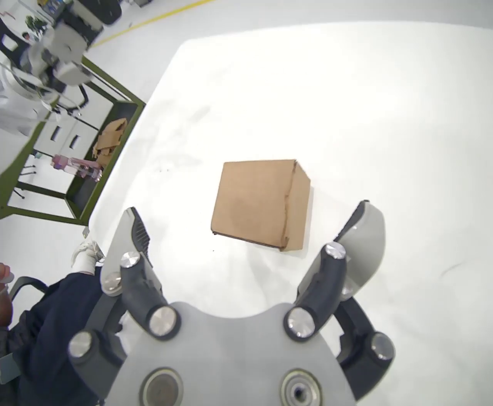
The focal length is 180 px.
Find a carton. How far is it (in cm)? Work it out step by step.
Pixel: (253, 200)
Edges: (255, 243), (268, 160)
Size in the image = √((268 − 255)² + (243 − 160)²) = 84 px
Physical size ≈ 8.3 cm
Depth = focal length × physical size / size in the image = 180 × 8.3 / 84 = 17.8 cm
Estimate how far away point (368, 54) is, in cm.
23.8
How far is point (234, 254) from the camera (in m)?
0.267
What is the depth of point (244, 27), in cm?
136.1
